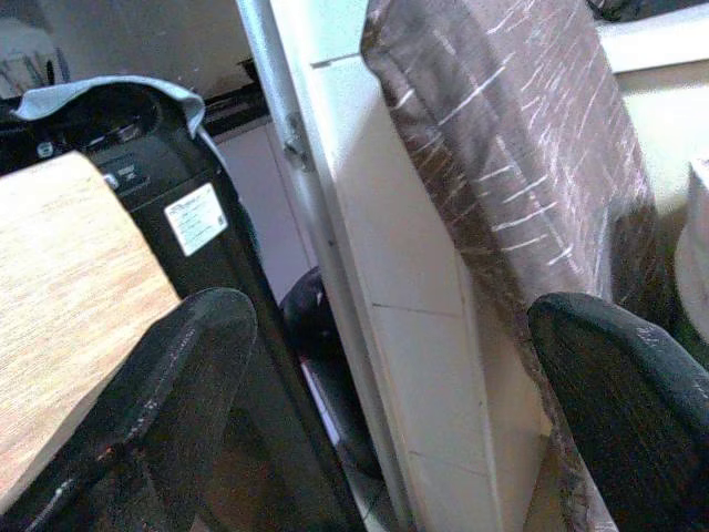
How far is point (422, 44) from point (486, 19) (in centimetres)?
3.4

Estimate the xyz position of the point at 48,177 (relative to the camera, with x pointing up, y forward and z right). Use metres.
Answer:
(0.054, 0.275, -0.190)

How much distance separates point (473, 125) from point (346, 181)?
0.788 feet

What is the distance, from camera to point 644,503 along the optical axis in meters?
0.069

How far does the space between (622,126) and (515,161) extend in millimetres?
228

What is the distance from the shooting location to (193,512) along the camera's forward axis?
7.5 cm

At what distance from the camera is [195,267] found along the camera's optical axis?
1.334ft

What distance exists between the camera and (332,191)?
47.0 centimetres

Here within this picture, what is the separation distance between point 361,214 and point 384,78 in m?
0.239

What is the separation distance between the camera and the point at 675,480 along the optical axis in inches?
2.47

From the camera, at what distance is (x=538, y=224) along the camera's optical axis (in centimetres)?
23.8

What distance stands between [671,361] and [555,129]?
227 millimetres

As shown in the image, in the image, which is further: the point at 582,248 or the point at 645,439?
the point at 582,248

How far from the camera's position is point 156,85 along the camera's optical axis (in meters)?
0.415

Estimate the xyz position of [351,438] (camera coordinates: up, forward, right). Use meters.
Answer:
(-0.327, 0.856, -0.012)

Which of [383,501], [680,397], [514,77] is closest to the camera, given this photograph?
[680,397]

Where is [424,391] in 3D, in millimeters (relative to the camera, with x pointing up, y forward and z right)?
(-162, 580, 86)

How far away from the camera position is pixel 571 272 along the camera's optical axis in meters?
0.242

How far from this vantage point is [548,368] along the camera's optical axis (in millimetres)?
99

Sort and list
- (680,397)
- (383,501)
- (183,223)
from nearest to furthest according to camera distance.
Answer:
(680,397) → (183,223) → (383,501)

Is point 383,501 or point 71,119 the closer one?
point 71,119
